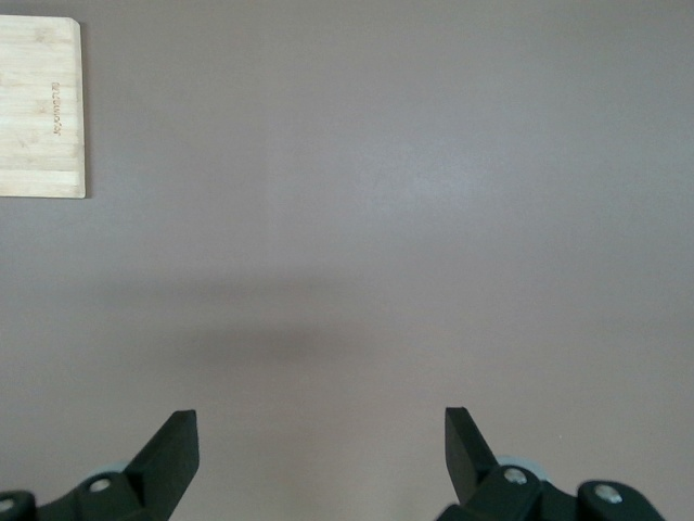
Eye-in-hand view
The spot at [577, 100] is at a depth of 57 cm.
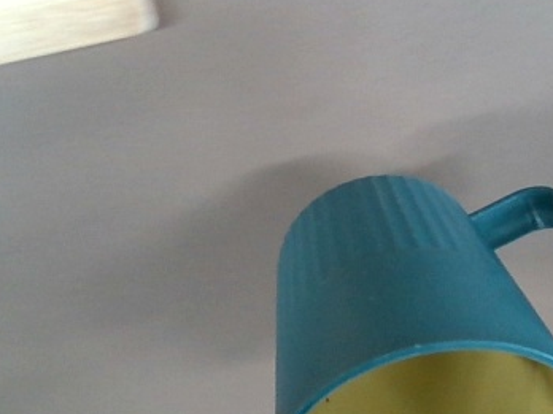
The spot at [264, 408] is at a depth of 34 cm.
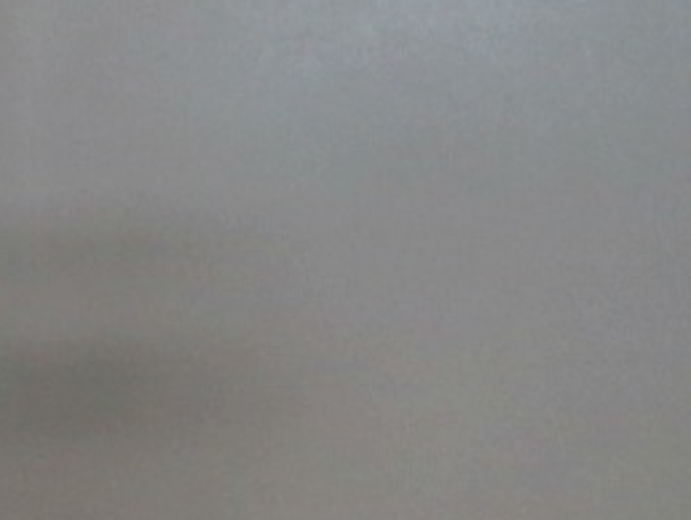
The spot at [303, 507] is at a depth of 63 cm.
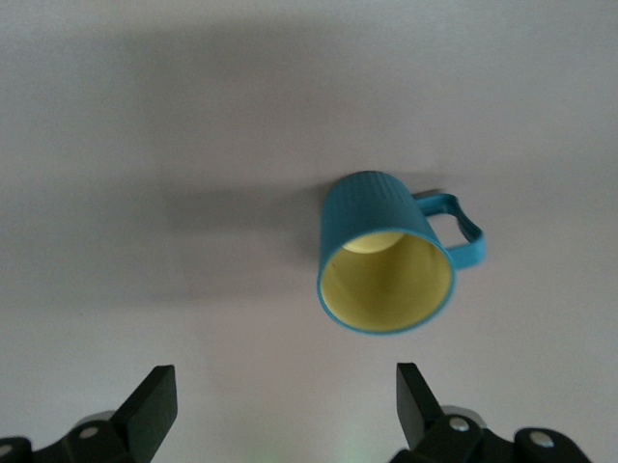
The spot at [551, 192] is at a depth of 29 cm.
